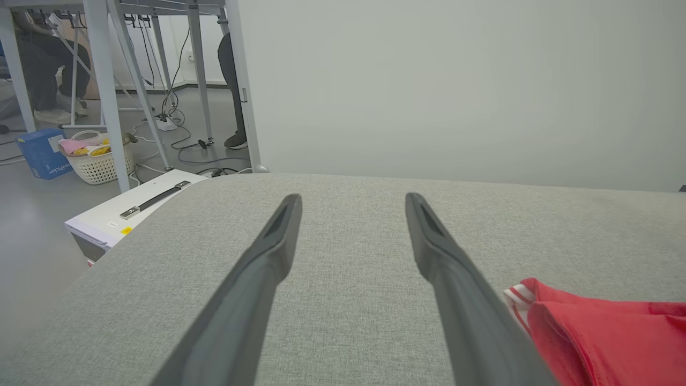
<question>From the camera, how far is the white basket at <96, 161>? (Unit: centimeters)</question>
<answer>105.6 cm.</answer>
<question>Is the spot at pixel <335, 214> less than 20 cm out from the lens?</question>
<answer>No.</answer>
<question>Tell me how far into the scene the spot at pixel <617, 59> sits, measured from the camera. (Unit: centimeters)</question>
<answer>47.7 cm.</answer>
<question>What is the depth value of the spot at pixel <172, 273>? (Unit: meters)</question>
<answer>0.263 m.</answer>
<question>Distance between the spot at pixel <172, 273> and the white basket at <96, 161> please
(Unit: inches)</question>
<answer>46.4 in.</answer>
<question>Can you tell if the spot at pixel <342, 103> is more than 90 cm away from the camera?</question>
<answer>No.</answer>
